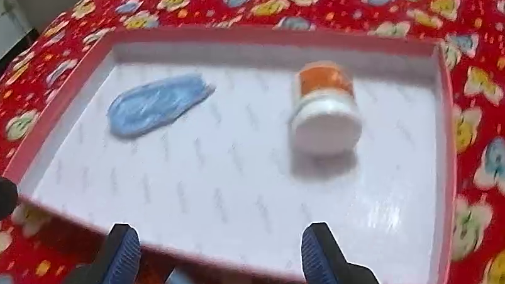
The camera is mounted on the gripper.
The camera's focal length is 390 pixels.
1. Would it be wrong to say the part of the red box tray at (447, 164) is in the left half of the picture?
Yes.
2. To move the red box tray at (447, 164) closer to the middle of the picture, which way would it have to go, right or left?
Left.
